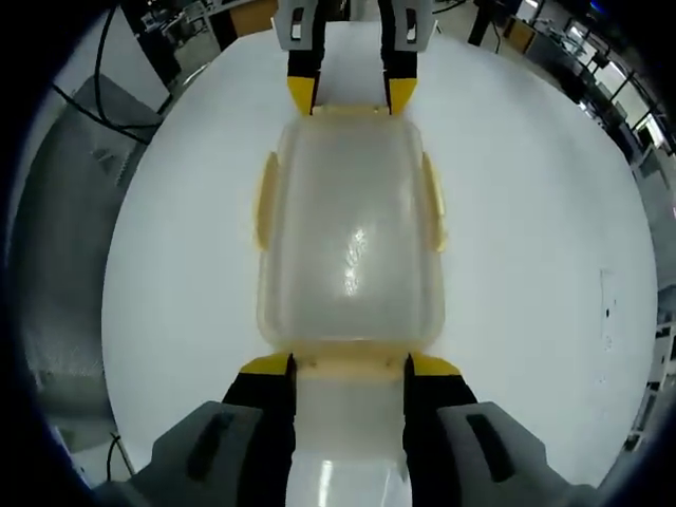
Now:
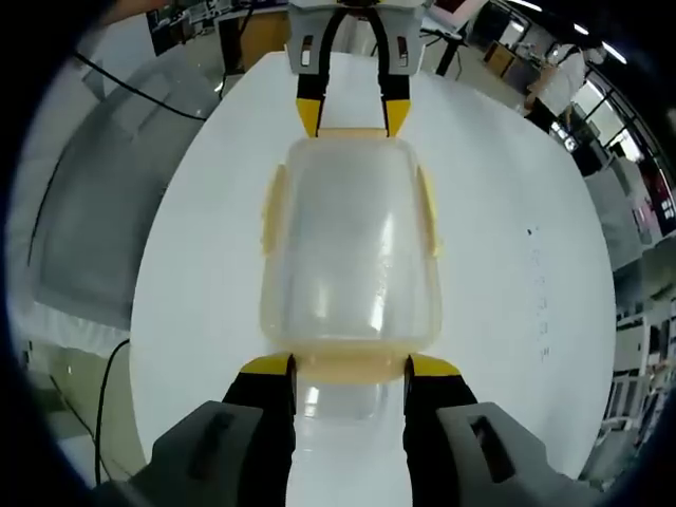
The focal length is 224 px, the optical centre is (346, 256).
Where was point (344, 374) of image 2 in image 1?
moved
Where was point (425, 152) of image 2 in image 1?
[488, 194]
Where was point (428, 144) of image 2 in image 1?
[491, 173]
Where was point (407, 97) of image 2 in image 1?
moved
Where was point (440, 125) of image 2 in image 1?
[503, 128]
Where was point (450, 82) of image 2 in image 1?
[493, 58]
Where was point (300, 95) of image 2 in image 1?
moved
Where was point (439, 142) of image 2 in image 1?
[508, 165]
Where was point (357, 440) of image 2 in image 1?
out of view
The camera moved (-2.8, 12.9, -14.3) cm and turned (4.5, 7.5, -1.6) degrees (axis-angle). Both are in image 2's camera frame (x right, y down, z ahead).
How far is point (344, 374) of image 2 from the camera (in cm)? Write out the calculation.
In image 1: it moved, so can't triangulate
Depth ≈ 11.4 cm
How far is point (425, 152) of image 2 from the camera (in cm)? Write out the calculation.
In image 1: (488, 194)
Lens distortion: too large to triangulate
Depth ≈ 31.0 cm
